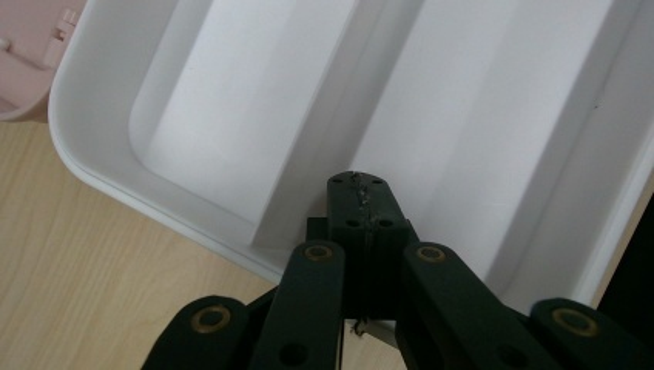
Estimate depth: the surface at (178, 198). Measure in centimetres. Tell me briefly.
Around 11.4 centimeters.
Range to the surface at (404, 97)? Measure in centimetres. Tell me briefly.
It's roughly 11.9 centimeters from the lens.
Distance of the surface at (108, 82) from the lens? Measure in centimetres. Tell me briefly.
The camera is 11.8 centimeters from the surface at (108, 82).
